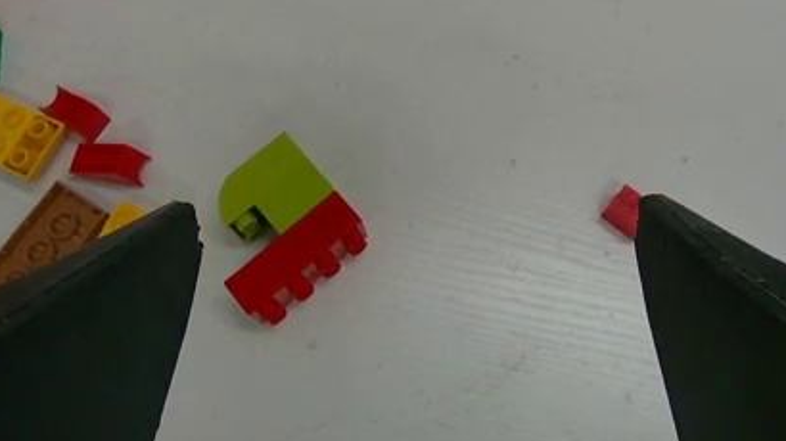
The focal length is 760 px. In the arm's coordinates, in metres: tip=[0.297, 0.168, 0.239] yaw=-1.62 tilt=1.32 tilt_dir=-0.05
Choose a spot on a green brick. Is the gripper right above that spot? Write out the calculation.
Green brick: pixel (275, 188)
Where the gripper would land: (434, 367)
Gap right in the image: about -0.071 m
Gap up in the image: about 0.074 m
Image right, in the arm's axes = (cos(yaw), sin(yaw)) = (cos(-1.62), sin(-1.62)) = (-0.049, -0.999)
Image up, in the arm's axes = (-sin(yaw), cos(yaw)) = (0.999, -0.049)
Move = gap right * image right + gap up * image up = -0.071 * (-0.049, -0.999) + 0.074 * (0.999, -0.049) = (0.077, 0.067) m
Goal = tip + move = (0.297, 0.168) + (0.077, 0.067) = (0.374, 0.235) m
Length of the move = sqrt(0.077^2 + 0.067^2) = 0.102 m
Lined up (within 0.02 m)? 0.102 >= 0.02, so no
